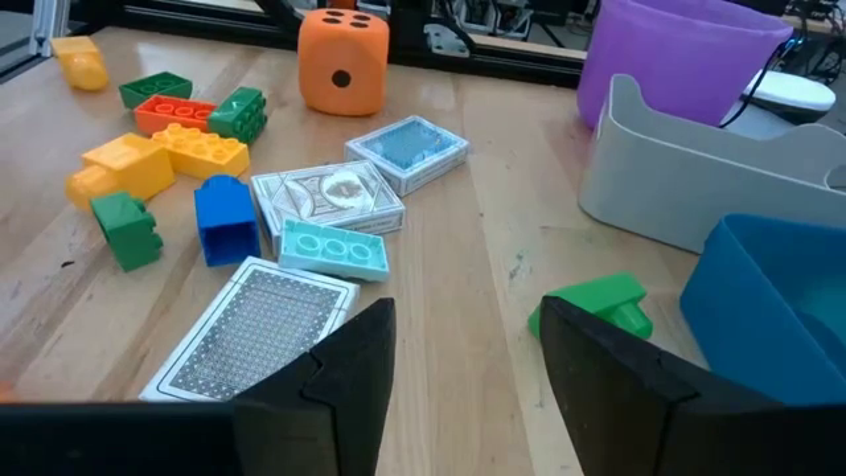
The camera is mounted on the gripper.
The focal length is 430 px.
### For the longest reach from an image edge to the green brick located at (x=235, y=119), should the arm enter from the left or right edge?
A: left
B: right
B

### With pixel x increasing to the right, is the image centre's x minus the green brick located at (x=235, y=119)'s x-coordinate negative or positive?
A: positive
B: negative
A

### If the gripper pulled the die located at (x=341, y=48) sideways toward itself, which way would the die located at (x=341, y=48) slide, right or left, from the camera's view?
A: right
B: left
A

